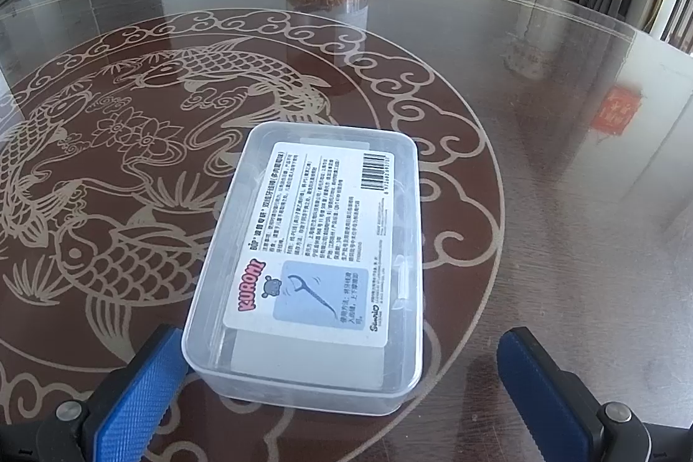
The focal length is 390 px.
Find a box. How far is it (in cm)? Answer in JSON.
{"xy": [307, 303], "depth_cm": 9.4}
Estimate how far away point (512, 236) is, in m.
0.15
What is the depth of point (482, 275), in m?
0.14
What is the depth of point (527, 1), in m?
0.34
